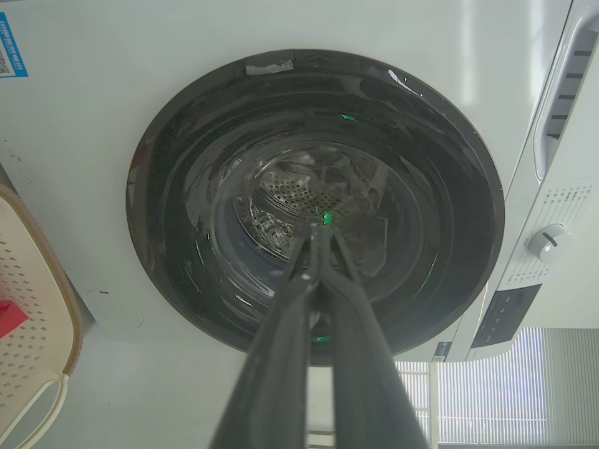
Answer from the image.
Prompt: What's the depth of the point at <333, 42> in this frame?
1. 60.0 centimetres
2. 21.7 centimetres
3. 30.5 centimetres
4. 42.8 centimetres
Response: 3

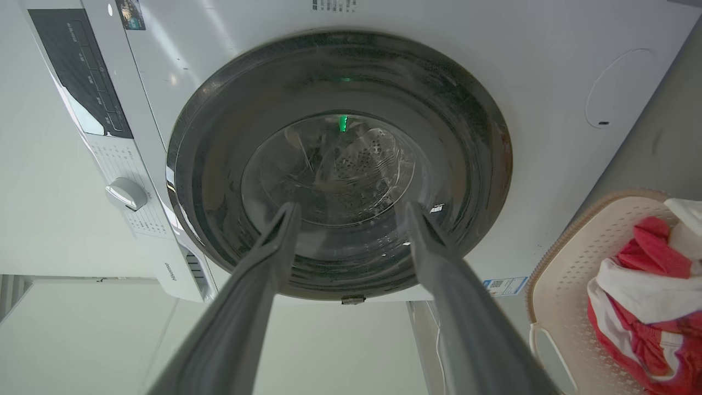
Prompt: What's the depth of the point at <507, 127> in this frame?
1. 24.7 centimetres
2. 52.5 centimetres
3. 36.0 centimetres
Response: 3

